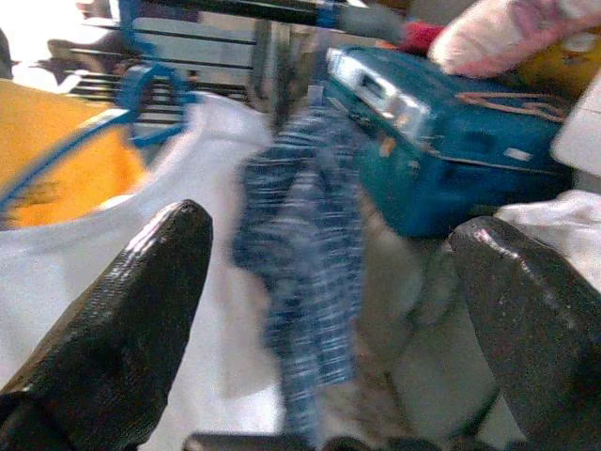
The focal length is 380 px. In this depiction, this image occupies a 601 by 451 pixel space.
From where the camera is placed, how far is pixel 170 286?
0.077 metres

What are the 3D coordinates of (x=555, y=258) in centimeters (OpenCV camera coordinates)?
(4.8, 0.7, 7.2)

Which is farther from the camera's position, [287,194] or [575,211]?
[575,211]

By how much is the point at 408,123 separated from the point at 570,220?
12.63 inches

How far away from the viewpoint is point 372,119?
2.848 feet

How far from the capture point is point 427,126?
0.685 m

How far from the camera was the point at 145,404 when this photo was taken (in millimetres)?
68

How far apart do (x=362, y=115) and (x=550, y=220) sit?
0.491 metres

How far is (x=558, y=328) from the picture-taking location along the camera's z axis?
0.210 ft

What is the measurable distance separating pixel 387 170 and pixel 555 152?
0.987ft

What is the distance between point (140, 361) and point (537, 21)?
0.958 m

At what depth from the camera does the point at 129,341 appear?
0.205 ft

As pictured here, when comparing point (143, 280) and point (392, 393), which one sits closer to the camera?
point (143, 280)

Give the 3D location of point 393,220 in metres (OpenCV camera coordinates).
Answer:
(0.194, -0.003, 0.809)

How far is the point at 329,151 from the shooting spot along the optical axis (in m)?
0.339

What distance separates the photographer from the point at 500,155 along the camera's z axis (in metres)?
0.685

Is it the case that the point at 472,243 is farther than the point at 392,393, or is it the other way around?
the point at 392,393
